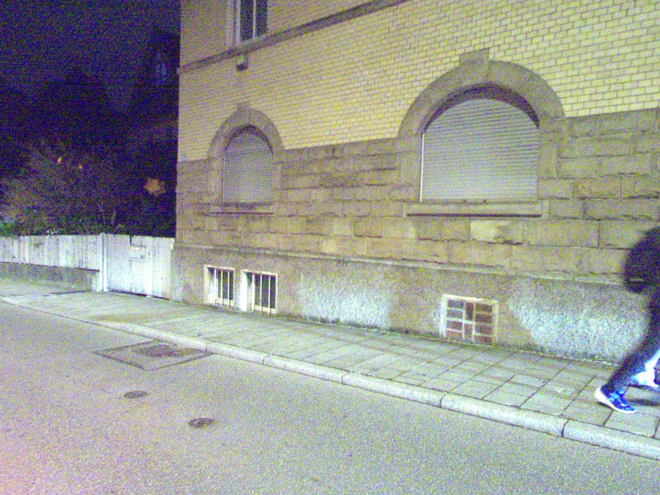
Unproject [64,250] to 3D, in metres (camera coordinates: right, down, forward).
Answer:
(-7.99, 0.09, 14.64)

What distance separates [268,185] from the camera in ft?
30.4

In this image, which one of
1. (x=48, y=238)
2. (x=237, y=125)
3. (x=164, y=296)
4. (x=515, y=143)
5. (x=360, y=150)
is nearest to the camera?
(x=515, y=143)

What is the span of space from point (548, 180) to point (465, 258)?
1389 millimetres

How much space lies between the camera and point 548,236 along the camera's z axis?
5.85 meters

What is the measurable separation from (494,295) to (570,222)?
1.23 m

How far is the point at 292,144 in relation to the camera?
856 centimetres

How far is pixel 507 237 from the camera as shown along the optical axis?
6164 mm

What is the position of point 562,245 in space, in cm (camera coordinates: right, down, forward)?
(269, -3, 575)

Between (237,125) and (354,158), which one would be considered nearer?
(354,158)

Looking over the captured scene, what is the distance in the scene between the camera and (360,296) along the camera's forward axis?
7.56 metres

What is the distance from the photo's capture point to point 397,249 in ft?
23.6

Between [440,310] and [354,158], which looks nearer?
[440,310]

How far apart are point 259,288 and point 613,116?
21.4 ft

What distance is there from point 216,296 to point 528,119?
22.5ft

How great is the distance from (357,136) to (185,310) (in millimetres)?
4917

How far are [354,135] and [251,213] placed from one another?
8.73ft

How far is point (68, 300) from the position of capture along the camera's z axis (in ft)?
38.5

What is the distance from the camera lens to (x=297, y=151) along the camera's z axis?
8439 millimetres

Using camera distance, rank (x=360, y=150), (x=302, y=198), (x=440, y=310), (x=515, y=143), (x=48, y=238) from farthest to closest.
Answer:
1. (x=48, y=238)
2. (x=302, y=198)
3. (x=360, y=150)
4. (x=440, y=310)
5. (x=515, y=143)

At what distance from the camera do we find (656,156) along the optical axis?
17.0ft

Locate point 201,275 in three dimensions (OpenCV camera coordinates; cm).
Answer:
(-267, 57, 1020)

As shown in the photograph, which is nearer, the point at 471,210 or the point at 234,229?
the point at 471,210
